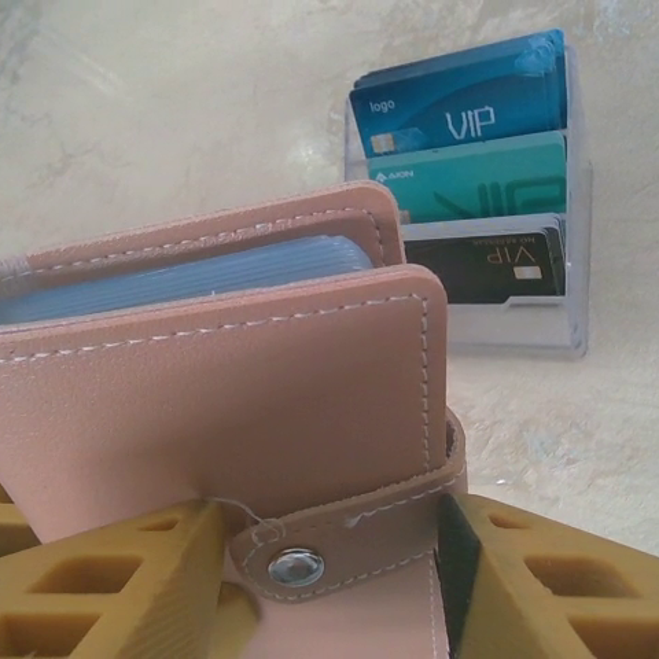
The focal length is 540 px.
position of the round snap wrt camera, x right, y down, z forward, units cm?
-0.6, 4.2, 9.4
